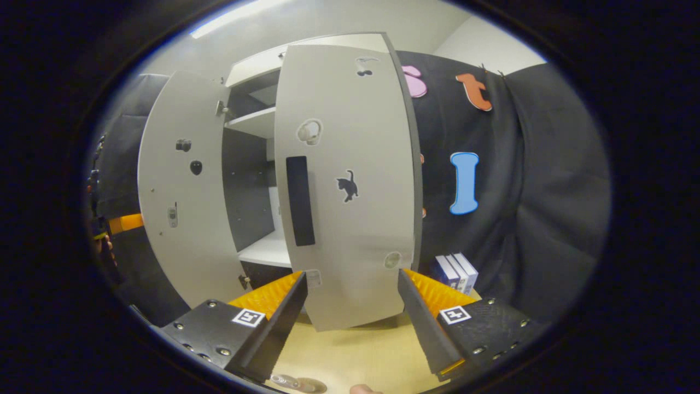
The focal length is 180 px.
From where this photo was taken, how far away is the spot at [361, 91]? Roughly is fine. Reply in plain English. 283 millimeters from the camera.
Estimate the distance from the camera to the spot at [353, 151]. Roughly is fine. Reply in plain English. 299 millimeters.
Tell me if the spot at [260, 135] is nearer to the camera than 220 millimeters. no
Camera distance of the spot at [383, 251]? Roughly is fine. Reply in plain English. The camera is 341 millimeters from the spot at [383, 251].
